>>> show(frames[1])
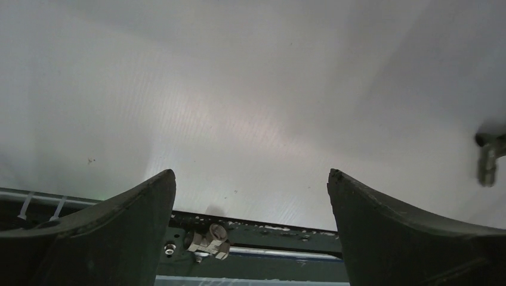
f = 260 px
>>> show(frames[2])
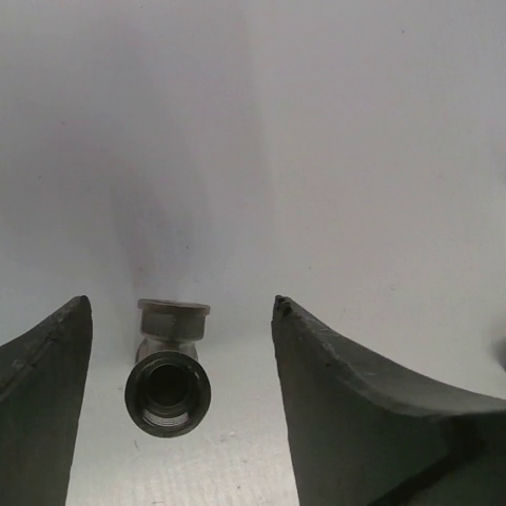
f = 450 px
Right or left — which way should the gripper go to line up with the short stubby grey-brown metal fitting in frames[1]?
right

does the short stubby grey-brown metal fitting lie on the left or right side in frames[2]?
left

